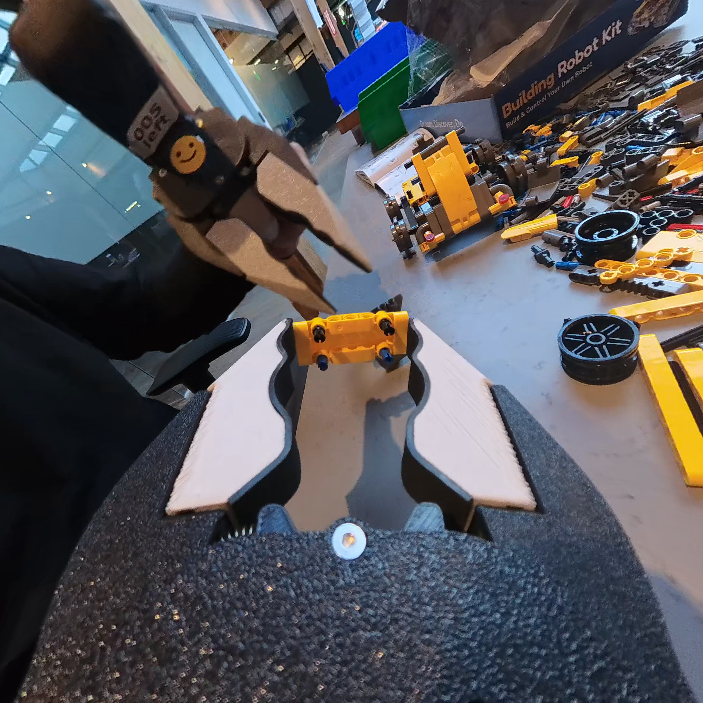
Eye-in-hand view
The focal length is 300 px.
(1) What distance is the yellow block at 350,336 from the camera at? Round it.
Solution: ~0.15 metres
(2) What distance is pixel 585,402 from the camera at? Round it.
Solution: ~0.15 metres
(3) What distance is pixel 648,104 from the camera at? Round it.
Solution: ~0.26 metres
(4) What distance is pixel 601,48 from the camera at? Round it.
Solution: ~0.33 metres
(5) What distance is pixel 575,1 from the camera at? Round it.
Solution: ~0.31 metres
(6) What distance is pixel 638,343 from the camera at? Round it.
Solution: ~0.13 metres
